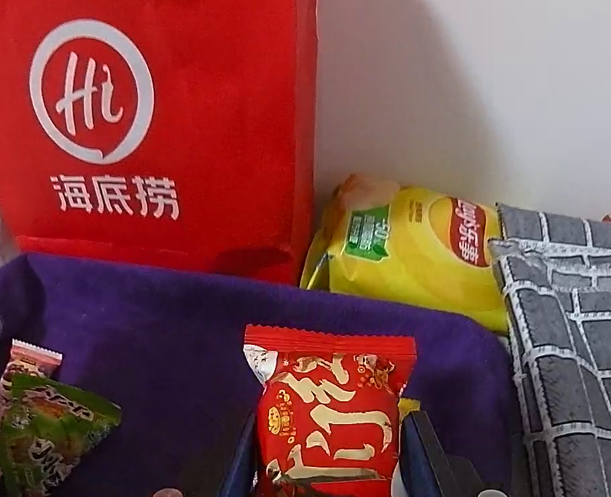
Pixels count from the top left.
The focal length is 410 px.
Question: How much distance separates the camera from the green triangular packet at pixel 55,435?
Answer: 0.161 meters or so.

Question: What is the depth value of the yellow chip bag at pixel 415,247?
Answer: Somewhere near 0.261 meters.

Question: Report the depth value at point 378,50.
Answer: It's 0.270 meters away.

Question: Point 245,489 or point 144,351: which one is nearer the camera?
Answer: Point 245,489 is in front.

